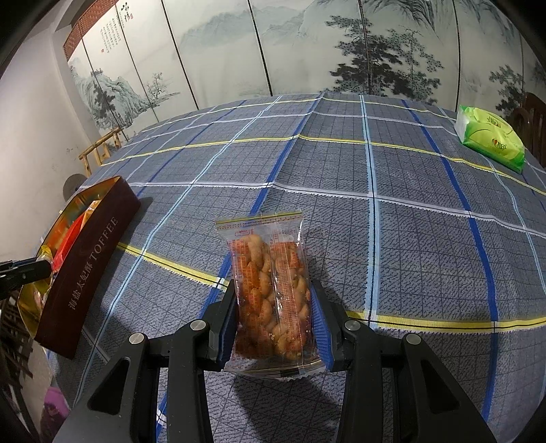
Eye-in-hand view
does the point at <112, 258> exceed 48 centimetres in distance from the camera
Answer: Nope.
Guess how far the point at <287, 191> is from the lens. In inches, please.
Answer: About 7.9 inches.
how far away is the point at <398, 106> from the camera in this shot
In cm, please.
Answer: About 33.7 centimetres.
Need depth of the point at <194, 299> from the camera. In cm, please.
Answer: About 14.2 centimetres.
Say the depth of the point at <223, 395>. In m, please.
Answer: About 0.094 metres.
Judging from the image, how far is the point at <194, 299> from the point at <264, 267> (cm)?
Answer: About 6.6 centimetres.
